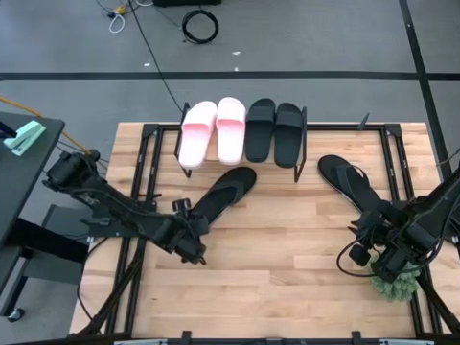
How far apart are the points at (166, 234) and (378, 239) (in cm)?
52.6
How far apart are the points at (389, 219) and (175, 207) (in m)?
0.615
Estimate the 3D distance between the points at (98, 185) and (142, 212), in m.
0.113
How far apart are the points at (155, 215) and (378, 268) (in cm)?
54.1
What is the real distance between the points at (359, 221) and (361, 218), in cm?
0.9
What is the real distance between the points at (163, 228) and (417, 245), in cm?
58.7
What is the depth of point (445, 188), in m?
0.813
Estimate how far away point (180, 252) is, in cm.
78.9
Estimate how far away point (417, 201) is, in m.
0.897
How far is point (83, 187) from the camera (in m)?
0.659
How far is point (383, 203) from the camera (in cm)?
83.1
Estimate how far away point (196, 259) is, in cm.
80.4
